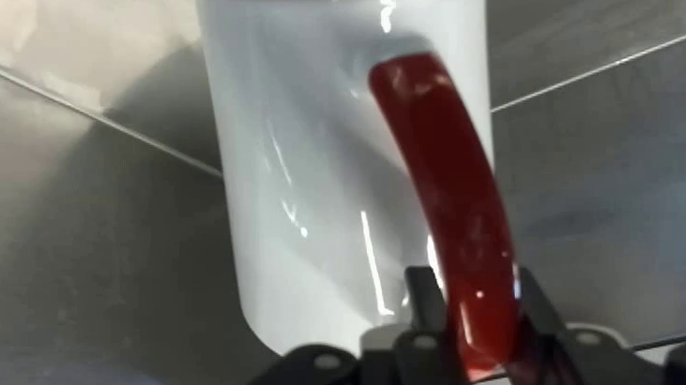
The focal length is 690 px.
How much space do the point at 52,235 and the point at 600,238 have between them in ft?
0.846

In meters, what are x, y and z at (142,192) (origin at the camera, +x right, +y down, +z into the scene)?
(-0.107, 0.000, 0.367)

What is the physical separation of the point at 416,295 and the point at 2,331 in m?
0.186

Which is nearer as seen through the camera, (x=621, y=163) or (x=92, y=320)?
(x=92, y=320)

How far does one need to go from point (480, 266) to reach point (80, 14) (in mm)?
221

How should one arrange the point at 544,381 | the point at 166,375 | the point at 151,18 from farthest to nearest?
1. the point at 166,375
2. the point at 151,18
3. the point at 544,381

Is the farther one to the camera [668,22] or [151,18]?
[668,22]

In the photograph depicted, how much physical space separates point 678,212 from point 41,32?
296 millimetres

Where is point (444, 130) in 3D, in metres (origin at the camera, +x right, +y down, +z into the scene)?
(0.021, -0.013, 0.144)

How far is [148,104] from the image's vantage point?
1.159ft

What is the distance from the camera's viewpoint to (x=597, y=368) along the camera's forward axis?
116 mm

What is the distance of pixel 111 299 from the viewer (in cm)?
31.6

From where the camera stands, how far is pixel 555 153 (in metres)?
0.367

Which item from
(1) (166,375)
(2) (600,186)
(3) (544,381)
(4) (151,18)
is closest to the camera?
(3) (544,381)

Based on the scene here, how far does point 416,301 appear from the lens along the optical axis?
0.496 feet

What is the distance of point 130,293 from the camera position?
32.8cm

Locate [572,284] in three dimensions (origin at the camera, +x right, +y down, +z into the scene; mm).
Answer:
(113, 46, 337)

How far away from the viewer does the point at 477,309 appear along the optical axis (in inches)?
5.55

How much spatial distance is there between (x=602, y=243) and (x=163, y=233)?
22.5cm

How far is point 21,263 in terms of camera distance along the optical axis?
0.284m

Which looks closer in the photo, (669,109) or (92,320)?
(92,320)

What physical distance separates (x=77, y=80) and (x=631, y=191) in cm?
27.2

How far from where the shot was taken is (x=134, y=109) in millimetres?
356
